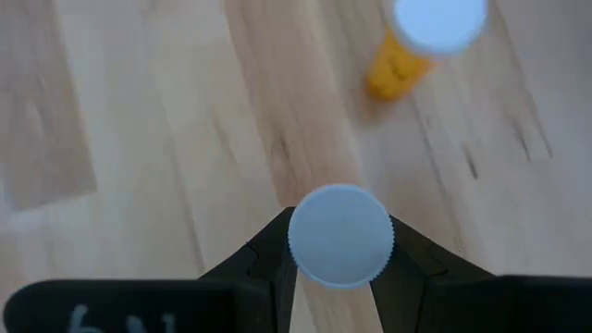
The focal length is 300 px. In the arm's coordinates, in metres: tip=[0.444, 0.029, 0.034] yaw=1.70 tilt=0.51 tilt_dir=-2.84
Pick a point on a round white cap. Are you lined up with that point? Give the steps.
Round white cap: pixel (339, 230)
Where the gripper would land: (328, 218)
Gap right in the image ≈ 0.003 m
Gap up in the image ≈ -0.002 m
Image right, in the arm's axes = (cos(yaw), sin(yaw)) = (cos(1.70), sin(1.70)) = (-0.129, 0.992)
Image up, in the arm's axes = (-sin(yaw), cos(yaw)) = (-0.992, -0.129)
Move = gap right × image right + gap up × image up = 0.003 × (-0.129, 0.992) + (-0.002) × (-0.992, -0.129) = (0.002, 0.003) m
Goal = tip + move = (0.444, 0.029) + (0.002, 0.003) = (0.446, 0.032) m
Distance to move = √(0.002² + 0.003²) = 0.004 m
Lined up (within 0.02 m)? 0.004 < 0.02, so yes
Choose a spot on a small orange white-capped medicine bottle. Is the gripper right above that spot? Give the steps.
Small orange white-capped medicine bottle: pixel (435, 27)
Where the gripper would land: (328, 218)
Gap right in the image ≈ 0.032 m
Gap up in the image ≈ 0.056 m
Image right, in the arm's axes = (cos(yaw), sin(yaw)) = (cos(1.70), sin(1.70)) = (-0.129, 0.992)
Image up, in the arm's axes = (-sin(yaw), cos(yaw)) = (-0.992, -0.129)
Move = gap right × image right + gap up × image up = 0.032 × (-0.129, 0.992) + 0.056 × (-0.992, -0.129) = (-0.060, 0.025) m
Goal = tip + move = (0.444, 0.029) + (-0.060, 0.025) = (0.384, 0.054) m
Distance to move = √((-0.060)² + 0.025²) = 0.065 m
Lined up (within 0.02 m)? 0.065 ≥ 0.02, so no
